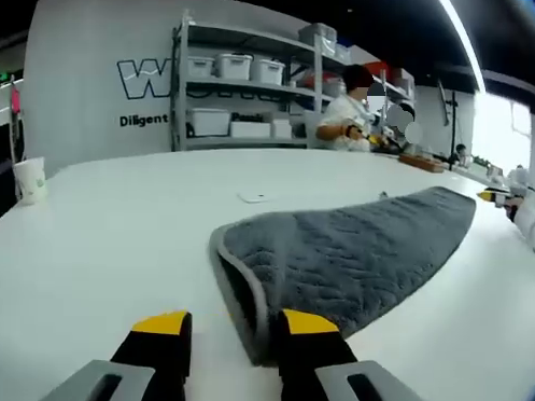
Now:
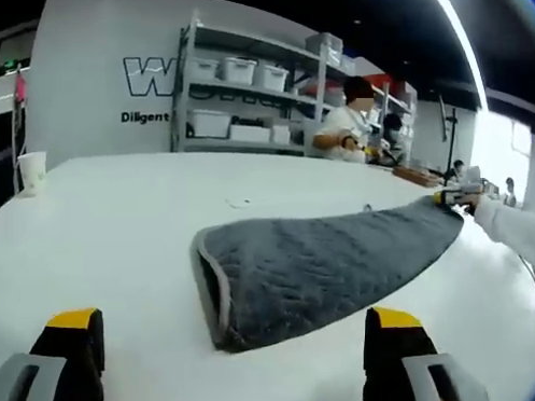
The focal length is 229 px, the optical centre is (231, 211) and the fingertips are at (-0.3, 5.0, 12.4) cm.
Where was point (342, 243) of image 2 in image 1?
[369, 233]
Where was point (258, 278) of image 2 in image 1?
[293, 279]
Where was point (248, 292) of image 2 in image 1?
[283, 296]
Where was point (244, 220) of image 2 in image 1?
[263, 215]
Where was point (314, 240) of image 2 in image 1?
[340, 233]
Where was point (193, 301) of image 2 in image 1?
[219, 310]
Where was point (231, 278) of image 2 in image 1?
[264, 282]
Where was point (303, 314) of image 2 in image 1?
[345, 314]
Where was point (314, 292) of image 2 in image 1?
[352, 289]
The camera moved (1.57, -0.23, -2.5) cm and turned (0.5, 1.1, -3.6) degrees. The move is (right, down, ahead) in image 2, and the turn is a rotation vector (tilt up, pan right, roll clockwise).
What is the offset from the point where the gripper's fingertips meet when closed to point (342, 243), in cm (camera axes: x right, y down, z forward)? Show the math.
Same point in image 1: (369, 233)
Lens distortion: too large to triangulate
Depth by eye ≈ 26.6 cm
Right of the camera ≈ 14.2 cm
Down from the camera ≈ 4.0 cm
Offset = (right, down, depth) − fingertips = (14.2, 4.0, 26.6) − (-0.3, 5.0, 12.4) = (14.5, -1.0, 14.2) cm
Would closing now pinch that exact spot? no
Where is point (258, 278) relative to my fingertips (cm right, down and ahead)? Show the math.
Same point in image 1: (293, 279)
Lens distortion: small
Without the rotation = (293, 279) rotated by (-0.5, -1.1, 3.6) degrees = (284, 284)
Parallax in x = 284 − 258 = 26 px
Pixels from centre = 284 − 231 = 53 px
Depth = (focal length × move right − pixels from centre × move ahead) ÷ parallax = (229 × 1.57 − 53 × (-2.5)) ÷ 26 = (359.53 − (-132.5)) ÷ 26 = 492.03 ÷ 26 = 18.9 cm
Right of the camera ≈ 2.3 cm
Down from the camera ≈ 5.7 cm
Offset = (right, down, depth) − fingertips = (2.3, 5.7, 18.9) − (-0.3, 5.0, 12.4) = (2.6, 0.7, 6.5) cm
Would closing now pinch that exact spot? no
